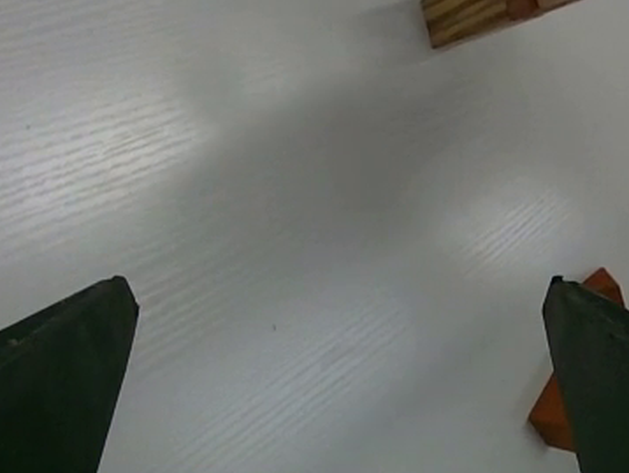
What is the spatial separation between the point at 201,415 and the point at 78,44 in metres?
0.16

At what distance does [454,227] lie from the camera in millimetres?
395

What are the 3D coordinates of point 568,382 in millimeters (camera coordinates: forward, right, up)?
(133, 50, -29)

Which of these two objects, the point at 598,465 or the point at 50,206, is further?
the point at 50,206

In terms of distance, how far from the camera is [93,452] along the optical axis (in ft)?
0.45

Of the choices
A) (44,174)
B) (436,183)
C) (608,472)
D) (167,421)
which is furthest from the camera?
(436,183)

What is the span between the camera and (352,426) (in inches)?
13.76

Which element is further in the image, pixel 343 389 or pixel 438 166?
pixel 438 166

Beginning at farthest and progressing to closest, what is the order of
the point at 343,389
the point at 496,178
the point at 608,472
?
the point at 496,178
the point at 343,389
the point at 608,472

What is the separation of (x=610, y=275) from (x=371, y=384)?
22.6 centimetres

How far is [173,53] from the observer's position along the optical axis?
0.30 metres

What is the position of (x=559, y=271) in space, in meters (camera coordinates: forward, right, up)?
(0.448, 0.163, -0.023)

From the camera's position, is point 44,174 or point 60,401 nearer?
point 60,401

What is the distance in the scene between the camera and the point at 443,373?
1.267ft

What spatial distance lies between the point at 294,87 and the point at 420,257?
0.12 meters

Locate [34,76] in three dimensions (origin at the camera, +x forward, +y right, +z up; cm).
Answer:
(27.2, -10.8, 6.2)

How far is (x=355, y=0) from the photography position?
14.22 inches

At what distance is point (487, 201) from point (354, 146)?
4.08 inches

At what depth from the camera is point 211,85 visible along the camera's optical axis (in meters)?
0.31

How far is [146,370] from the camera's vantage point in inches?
11.54

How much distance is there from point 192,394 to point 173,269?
0.05 metres

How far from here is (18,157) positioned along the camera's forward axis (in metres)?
0.27
